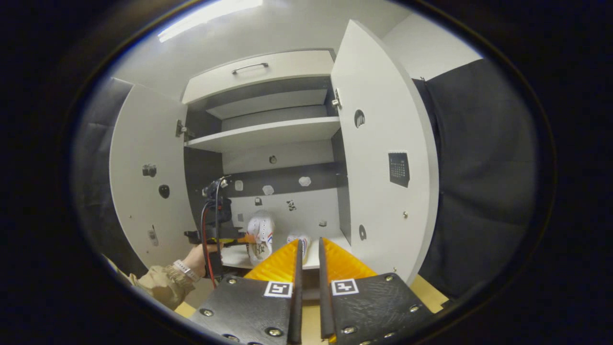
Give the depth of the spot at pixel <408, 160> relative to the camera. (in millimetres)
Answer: 133
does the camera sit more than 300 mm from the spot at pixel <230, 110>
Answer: yes
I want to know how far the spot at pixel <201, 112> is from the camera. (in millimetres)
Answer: 441
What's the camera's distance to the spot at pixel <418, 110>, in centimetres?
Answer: 10.2
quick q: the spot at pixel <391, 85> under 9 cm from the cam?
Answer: no
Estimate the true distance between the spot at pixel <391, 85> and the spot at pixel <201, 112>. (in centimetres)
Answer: 61.3
